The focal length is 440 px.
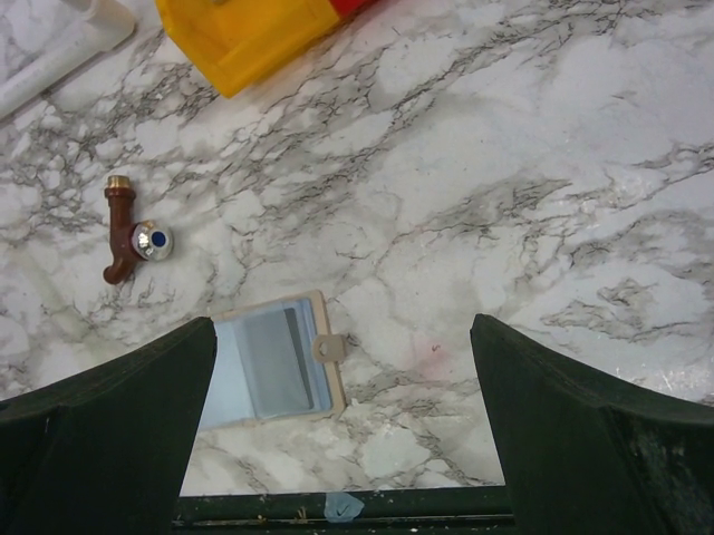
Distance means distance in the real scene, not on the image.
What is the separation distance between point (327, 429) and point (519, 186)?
0.820 ft

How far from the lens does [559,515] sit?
8.5cm

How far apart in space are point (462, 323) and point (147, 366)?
0.266 meters

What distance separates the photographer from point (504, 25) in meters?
0.327

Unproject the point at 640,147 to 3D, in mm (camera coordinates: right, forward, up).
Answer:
(190, 293, 83)

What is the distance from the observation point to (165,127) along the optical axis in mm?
441

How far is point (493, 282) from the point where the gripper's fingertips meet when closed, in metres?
0.206

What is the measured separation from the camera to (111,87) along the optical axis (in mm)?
470

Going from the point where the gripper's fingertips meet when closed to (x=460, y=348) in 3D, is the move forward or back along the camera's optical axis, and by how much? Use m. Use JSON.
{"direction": "forward", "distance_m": 0.185}

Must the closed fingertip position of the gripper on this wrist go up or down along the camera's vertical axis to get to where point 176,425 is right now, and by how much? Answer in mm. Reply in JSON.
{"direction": "down", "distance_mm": 22}

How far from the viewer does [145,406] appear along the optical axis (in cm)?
9.9

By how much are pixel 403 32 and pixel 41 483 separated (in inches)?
14.79

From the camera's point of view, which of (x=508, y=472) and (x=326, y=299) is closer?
(x=508, y=472)

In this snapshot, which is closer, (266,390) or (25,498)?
(25,498)

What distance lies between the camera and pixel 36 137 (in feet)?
1.677

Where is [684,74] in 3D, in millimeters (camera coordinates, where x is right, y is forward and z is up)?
(214, 285, 129)

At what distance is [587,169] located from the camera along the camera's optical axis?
0.305 m

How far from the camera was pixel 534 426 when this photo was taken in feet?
0.314

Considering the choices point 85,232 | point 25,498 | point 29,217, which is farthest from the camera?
point 29,217

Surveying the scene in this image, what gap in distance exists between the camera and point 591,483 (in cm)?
7.3

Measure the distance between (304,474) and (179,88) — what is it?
38.8 cm

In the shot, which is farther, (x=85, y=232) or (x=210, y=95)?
(x=85, y=232)

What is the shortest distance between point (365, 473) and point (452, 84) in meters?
0.320

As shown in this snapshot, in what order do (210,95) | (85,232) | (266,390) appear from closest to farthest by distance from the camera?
(266,390) < (210,95) < (85,232)

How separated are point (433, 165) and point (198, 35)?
0.746 ft

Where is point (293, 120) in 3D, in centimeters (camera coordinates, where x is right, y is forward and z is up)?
(-5.9, 38.9, 13.2)

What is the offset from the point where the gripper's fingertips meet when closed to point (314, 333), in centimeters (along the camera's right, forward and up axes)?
(-3.2, 22.0, -3.4)
